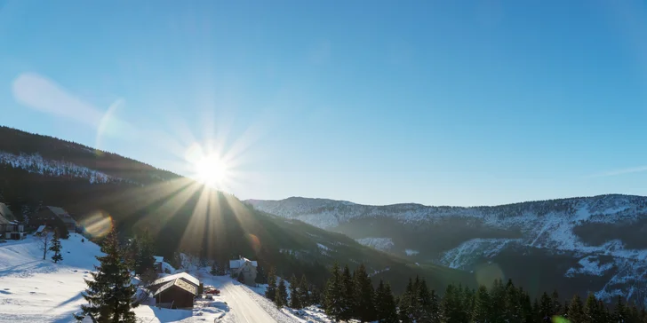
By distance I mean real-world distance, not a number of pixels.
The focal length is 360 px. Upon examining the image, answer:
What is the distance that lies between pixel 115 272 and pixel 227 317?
2533 centimetres

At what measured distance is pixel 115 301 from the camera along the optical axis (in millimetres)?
24750

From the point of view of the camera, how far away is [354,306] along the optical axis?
2329 inches

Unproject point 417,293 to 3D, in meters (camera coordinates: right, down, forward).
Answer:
(18.00, 25.33, 70.00)

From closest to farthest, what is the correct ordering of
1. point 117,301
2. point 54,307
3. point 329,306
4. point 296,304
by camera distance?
1. point 117,301
2. point 54,307
3. point 329,306
4. point 296,304

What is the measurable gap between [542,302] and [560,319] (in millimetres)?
3984

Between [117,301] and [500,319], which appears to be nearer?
[117,301]

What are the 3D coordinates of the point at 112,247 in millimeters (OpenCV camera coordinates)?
(-14597, 5931, 25219)

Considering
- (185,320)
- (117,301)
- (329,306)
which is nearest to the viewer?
(117,301)

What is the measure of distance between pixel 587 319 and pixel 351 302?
42373mm

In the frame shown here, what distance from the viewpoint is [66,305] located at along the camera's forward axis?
34219mm

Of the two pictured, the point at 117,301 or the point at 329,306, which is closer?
the point at 117,301

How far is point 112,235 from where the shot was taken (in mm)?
25609

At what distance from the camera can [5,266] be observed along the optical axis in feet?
160

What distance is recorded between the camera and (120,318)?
25.4m

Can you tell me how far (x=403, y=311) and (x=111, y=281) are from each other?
175ft

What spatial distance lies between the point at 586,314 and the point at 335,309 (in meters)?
44.5

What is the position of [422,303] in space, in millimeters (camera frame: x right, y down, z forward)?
(18784, 26870, 69125)

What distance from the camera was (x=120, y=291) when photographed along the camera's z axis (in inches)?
977

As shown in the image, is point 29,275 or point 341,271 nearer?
point 29,275

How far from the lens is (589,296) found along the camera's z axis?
65125 millimetres

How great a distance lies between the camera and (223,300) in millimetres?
63125

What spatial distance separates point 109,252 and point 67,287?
2738 centimetres
